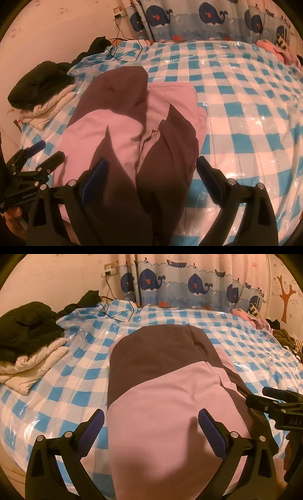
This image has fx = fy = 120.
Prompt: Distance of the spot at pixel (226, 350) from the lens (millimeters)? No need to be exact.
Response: 474 millimetres.

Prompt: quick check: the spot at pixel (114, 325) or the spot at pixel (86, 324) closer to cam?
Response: The spot at pixel (86, 324).

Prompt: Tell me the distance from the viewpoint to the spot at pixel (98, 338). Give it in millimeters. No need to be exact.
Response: 543 millimetres.

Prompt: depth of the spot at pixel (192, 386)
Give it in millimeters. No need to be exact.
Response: 139 millimetres.

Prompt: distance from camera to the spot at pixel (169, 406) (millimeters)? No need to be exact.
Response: 133 millimetres.

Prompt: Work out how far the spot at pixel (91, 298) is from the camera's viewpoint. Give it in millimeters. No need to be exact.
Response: 547 millimetres.

